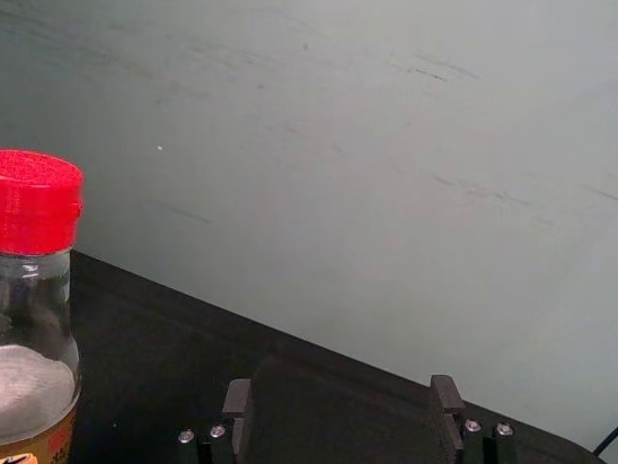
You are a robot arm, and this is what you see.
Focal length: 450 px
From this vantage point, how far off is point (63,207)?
About 13.2cm
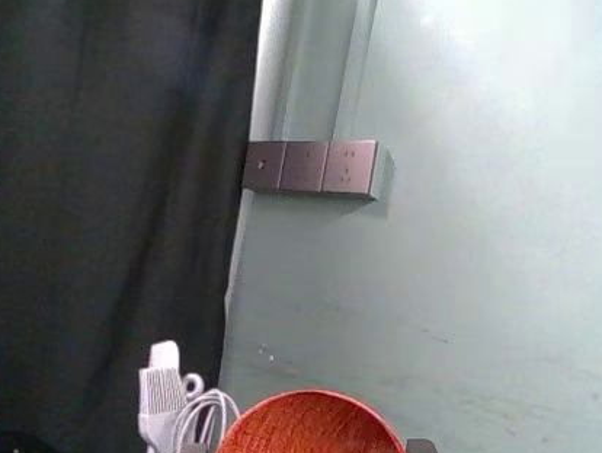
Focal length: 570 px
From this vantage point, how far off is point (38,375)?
About 87.6cm
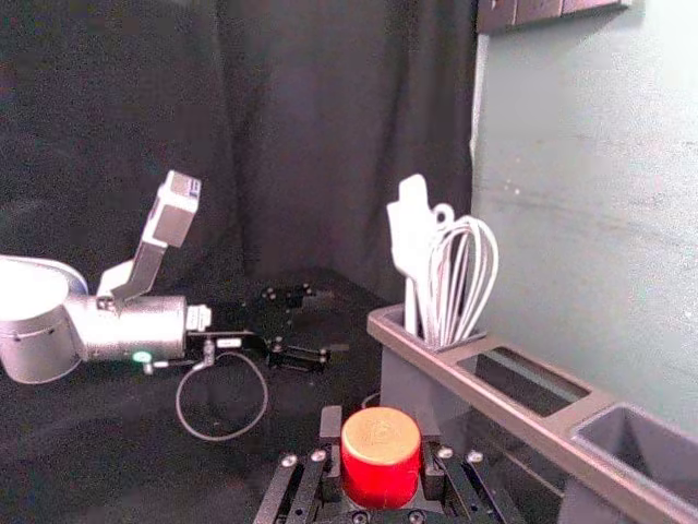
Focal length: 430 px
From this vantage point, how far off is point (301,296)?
About 45.7cm
